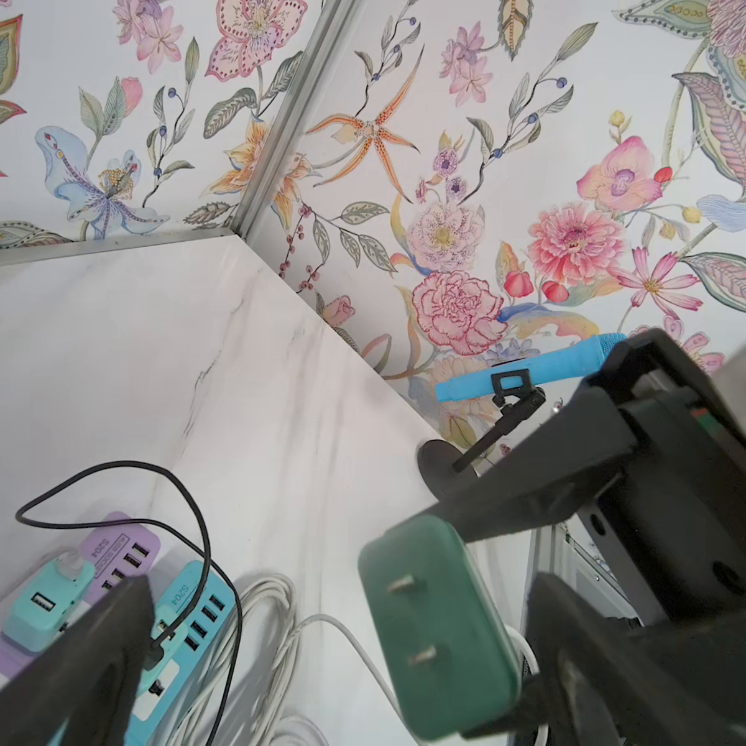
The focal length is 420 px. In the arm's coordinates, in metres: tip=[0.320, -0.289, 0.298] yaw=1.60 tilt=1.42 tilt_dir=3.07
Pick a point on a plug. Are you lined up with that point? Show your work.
Plug: at (435, 626)
Where the gripper would land if lowered vertically: below the picture
Error right in the picture ≈ 0.016 m
Error up in the picture ≈ -0.006 m (measured in the arm's xy plane; from this camera angle, the point appears above the landing spot)
Picture right, in the arm's axes = (cos(yaw), sin(yaw)) = (cos(1.60), sin(1.60)) = (-0.029, 1.000)
Picture up, in the arm's axes = (-sin(yaw), cos(yaw)) = (-1.000, -0.029)
Move = error right × picture right + error up × picture up = 0.016 × (-0.029, 1.000) + (-0.006) × (-1.000, -0.029) = (0.006, 0.016) m
Target = tip + move = (0.320, -0.289) + (0.006, 0.016) = (0.326, -0.273) m
Distance to move = √(0.006² + 0.016²) = 0.017 m
Lined up (within 0.02 m)? 0.017 < 0.02, so yes
